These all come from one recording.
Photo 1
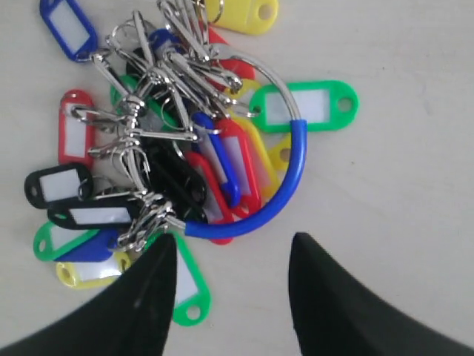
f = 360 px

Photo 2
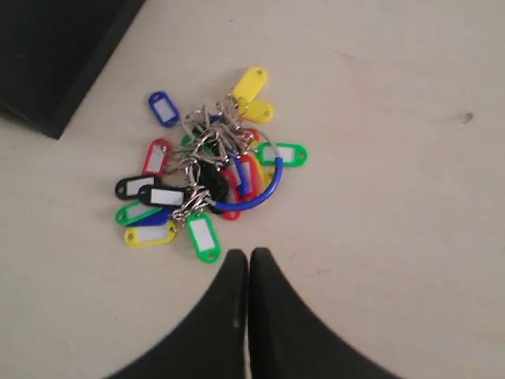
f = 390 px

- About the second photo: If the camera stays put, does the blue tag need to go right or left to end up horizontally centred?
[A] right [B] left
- A
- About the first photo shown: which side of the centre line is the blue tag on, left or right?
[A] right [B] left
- B
